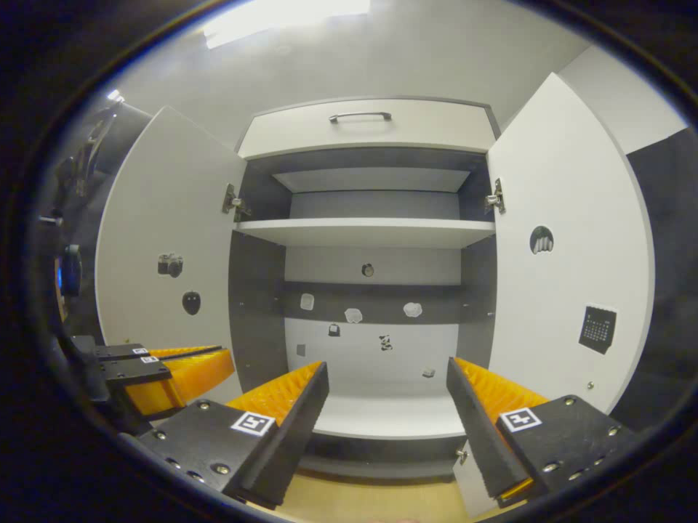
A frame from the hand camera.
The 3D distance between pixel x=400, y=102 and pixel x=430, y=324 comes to 63.9 cm.
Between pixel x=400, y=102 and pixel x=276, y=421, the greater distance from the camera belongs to pixel x=400, y=102.
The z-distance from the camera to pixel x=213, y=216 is 37.6 cm.
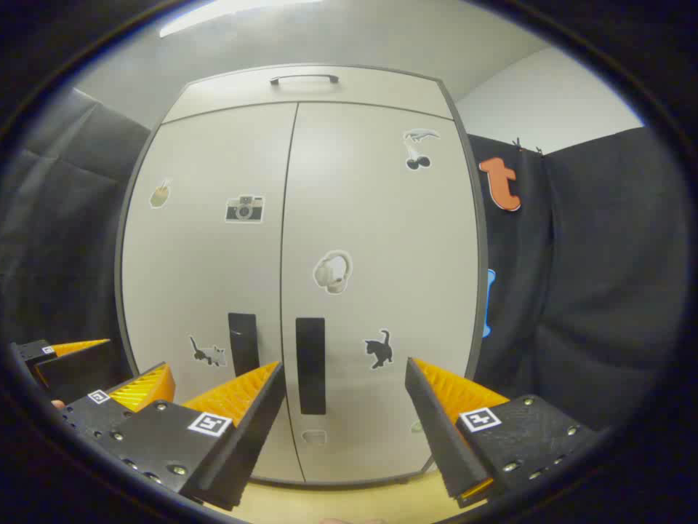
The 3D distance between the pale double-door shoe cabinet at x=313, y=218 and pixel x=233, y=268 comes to 8.8 cm.
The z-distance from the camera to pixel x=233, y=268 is 19.3 cm.
